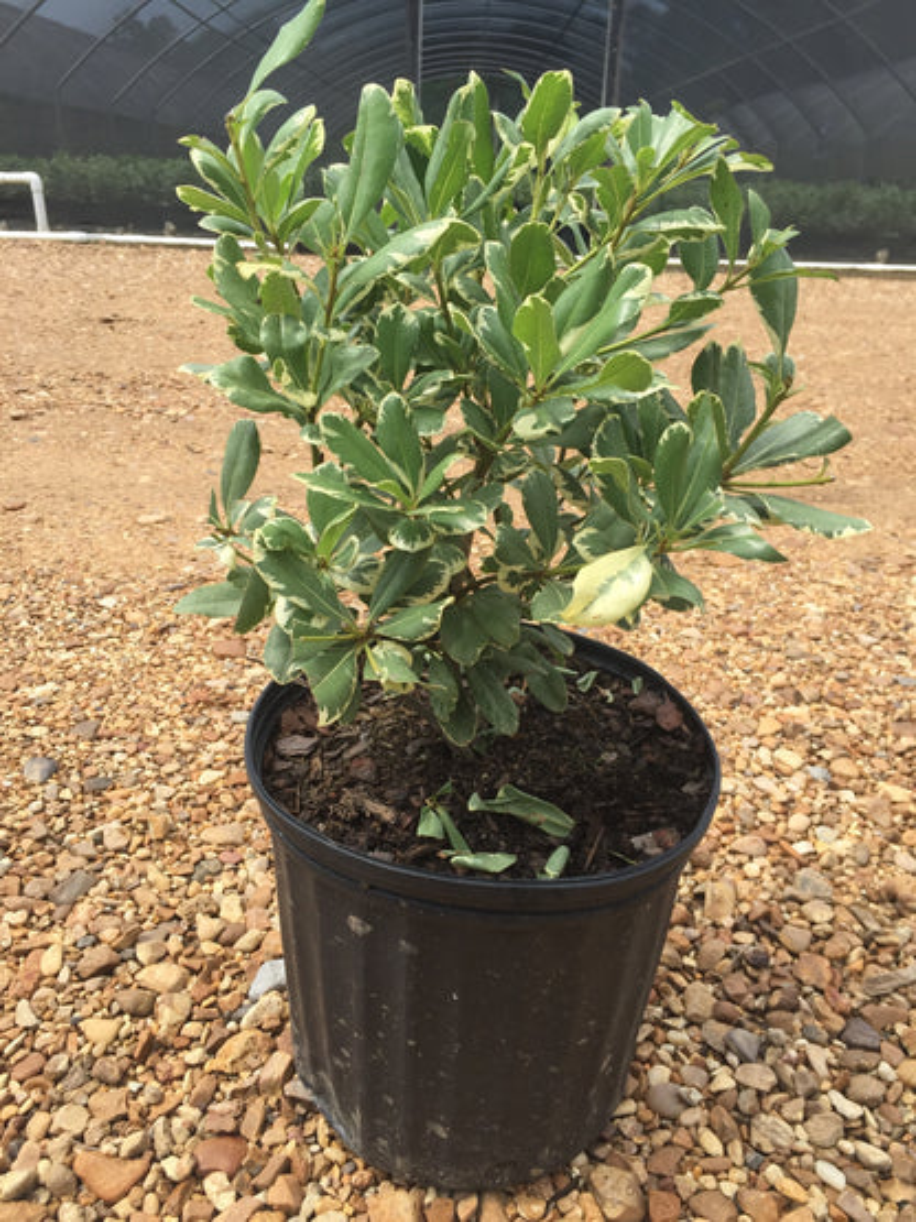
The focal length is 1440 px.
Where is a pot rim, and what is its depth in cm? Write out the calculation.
Location: (478, 884)
Edge pixels: (267, 817), (707, 826)
Span in pixels = sqrt((707 - 267)^2 + (826 - 817)^2) = 440 px
Physical span: about 25.7 cm
Depth = focal length * physical span / span in pixels = 1440 * 25.7 / 440 = 84.1 cm
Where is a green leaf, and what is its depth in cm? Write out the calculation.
Location: (368, 157)
Edge pixels: (349, 238), (384, 91)
Span in pixels = sqrt((384 - 349)^2 + (238 - 91)^2) = 151 px
Physical span: about 8.0 cm
Depth = focal length * physical span / span in pixels = 1440 * 8.0 / 151 = 76.3 cm
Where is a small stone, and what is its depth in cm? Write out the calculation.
Location: (108, 1174)
Edge pixels: (73, 1168), (142, 1179)
Span in pixels = sqrt((142 - 73)^2 + (1179 - 1168)^2) = 70 px
Physical span: about 4.8 cm
Depth = focal length * physical span / span in pixels = 1440 * 4.8 / 70 = 98.7 cm
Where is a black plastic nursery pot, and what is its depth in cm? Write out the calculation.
Location: (467, 989)
Edge pixels: (287, 958), (639, 1020)
Span in pixels = sqrt((639 - 287)^2 + (1020 - 958)^2) = 357 px
Physical span: about 22.7 cm
Depth = focal length * physical span / span in pixels = 1440 * 22.7 / 357 = 91.6 cm
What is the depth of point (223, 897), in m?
1.221
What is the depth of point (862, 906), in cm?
125.1
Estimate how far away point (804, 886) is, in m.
1.267
